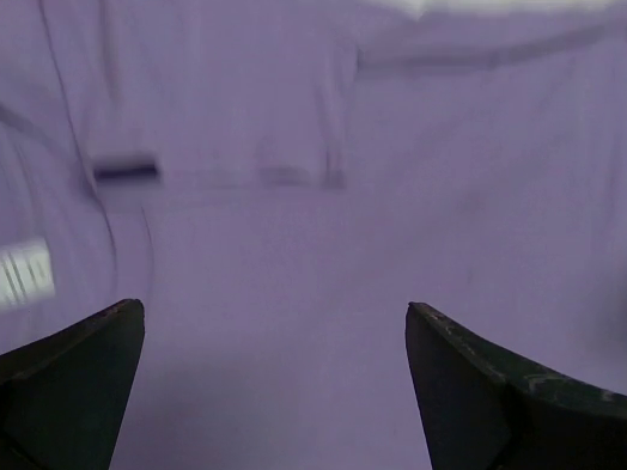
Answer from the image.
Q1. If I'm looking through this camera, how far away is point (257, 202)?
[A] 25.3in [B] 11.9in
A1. [B] 11.9in

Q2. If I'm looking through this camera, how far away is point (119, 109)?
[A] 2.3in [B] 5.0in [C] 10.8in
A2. [C] 10.8in

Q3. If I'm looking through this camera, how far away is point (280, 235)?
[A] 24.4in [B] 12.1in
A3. [B] 12.1in

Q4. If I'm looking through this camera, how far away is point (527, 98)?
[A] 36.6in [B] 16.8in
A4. [B] 16.8in

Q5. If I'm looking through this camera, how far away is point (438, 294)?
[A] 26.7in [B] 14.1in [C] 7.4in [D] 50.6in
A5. [B] 14.1in

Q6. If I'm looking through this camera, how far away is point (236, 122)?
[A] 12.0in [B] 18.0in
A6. [A] 12.0in

